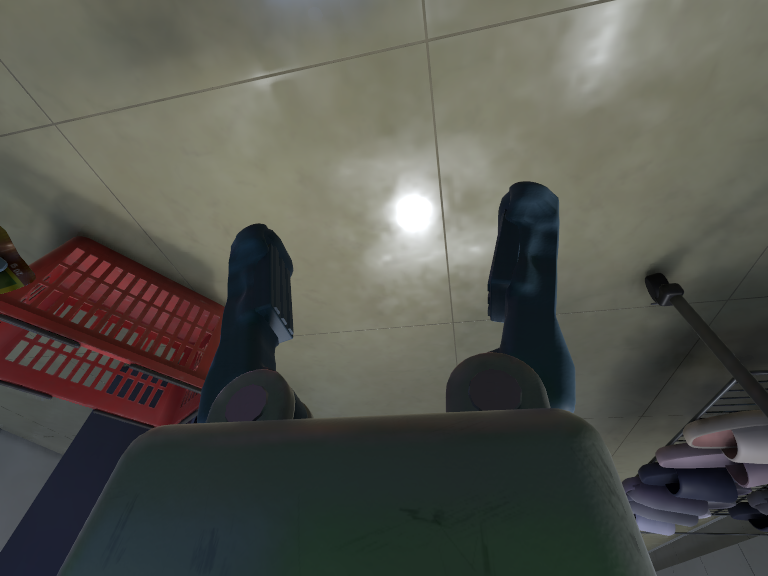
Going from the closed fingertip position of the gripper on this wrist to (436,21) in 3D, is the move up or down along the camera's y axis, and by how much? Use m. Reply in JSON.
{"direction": "up", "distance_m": 0.318}

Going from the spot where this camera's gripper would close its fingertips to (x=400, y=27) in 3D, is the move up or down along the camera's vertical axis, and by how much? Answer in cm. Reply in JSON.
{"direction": "up", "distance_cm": 31.5}

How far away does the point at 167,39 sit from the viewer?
47.3cm

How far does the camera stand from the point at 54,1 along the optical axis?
450mm

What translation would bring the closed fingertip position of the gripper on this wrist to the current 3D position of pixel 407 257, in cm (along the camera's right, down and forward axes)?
(4.8, -4.3, 61.1)

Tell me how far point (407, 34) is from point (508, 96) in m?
0.17

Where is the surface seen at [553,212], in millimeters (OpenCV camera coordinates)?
(46, -20, 95)

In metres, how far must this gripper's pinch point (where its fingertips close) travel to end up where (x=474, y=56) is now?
0.47

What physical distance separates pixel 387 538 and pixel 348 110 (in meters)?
0.57

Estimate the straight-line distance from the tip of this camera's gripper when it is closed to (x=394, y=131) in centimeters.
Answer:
48.1

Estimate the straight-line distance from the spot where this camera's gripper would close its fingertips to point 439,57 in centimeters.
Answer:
46.2

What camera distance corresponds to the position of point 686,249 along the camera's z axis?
0.68 meters

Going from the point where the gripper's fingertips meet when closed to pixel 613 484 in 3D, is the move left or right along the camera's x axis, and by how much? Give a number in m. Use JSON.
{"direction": "right", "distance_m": 0.025}

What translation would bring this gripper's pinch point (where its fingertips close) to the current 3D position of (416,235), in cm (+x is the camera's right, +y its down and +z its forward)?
(6.3, -8.3, 56.8)

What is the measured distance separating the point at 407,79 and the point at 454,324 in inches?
22.36

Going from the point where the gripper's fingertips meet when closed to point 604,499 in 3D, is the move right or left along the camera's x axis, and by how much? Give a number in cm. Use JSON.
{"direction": "right", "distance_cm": 2.3}

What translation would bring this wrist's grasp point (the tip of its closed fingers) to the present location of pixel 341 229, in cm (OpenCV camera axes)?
(-8.4, -9.5, 56.7)

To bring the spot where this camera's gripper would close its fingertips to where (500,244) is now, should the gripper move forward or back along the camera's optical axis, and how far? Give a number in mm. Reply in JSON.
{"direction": "back", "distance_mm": 29}

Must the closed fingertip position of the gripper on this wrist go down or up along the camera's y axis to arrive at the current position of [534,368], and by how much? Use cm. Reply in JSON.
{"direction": "down", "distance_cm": 3.6}

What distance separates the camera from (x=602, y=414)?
1.20 metres
